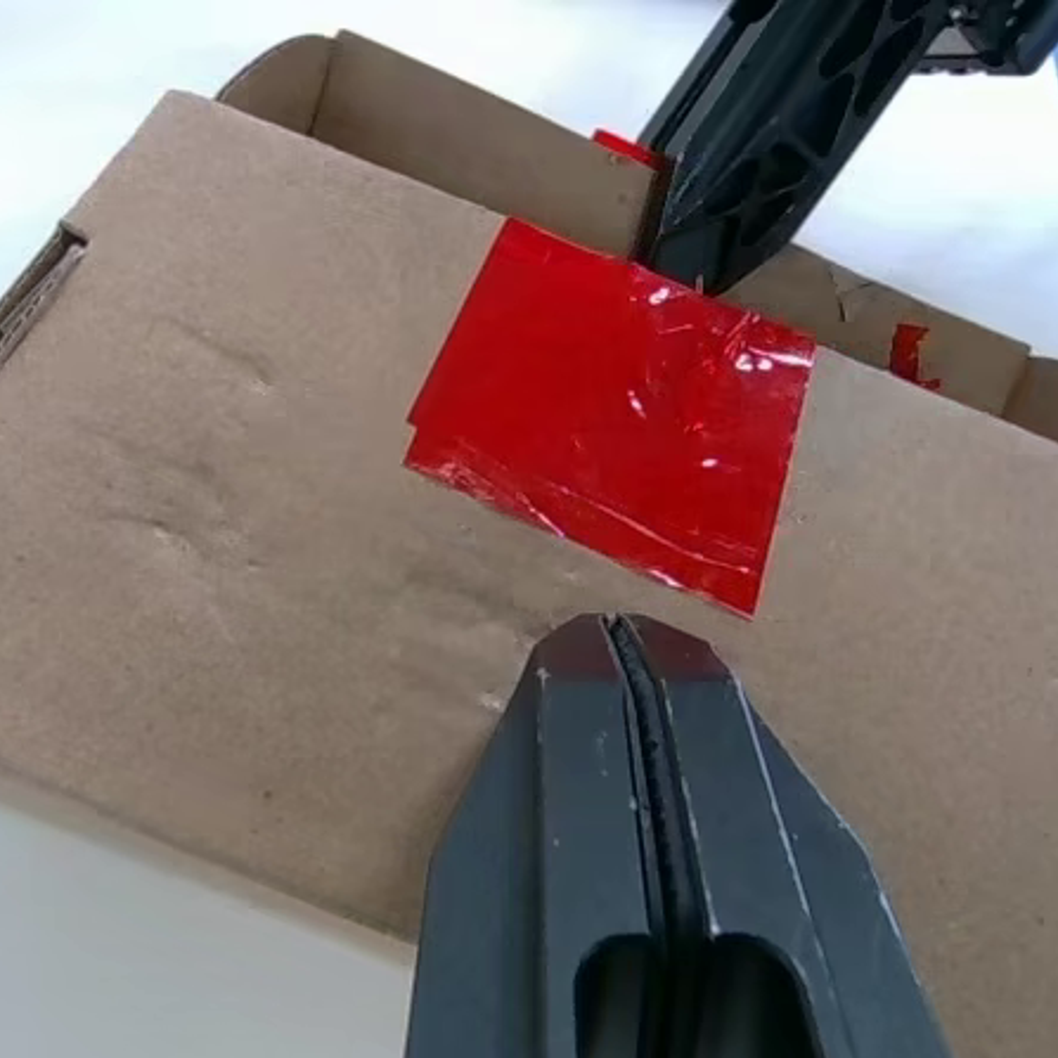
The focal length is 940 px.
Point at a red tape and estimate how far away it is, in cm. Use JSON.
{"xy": [607, 403], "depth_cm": 11.9}
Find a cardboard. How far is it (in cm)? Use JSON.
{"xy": [143, 581], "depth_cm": 9.7}
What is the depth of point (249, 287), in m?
0.116
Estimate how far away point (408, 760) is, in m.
0.095
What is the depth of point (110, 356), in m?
0.108
